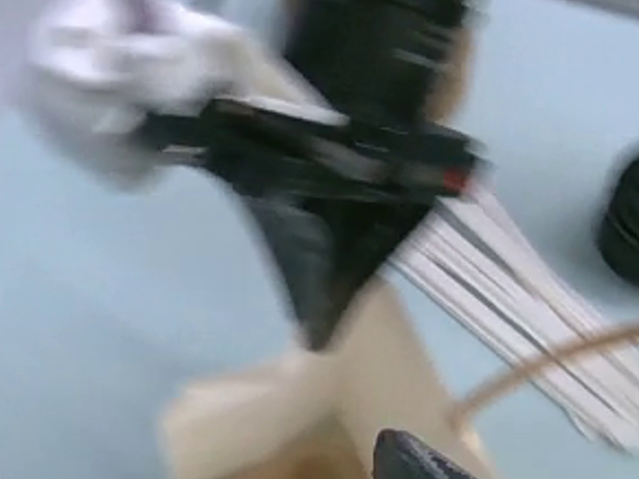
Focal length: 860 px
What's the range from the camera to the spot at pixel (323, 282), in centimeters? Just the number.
31.8
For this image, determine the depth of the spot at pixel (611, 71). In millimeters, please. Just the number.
768
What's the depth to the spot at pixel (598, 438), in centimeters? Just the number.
59.5
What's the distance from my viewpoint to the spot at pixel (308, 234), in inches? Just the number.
11.5
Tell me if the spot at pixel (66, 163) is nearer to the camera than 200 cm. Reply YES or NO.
YES.
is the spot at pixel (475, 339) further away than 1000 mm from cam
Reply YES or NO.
NO.
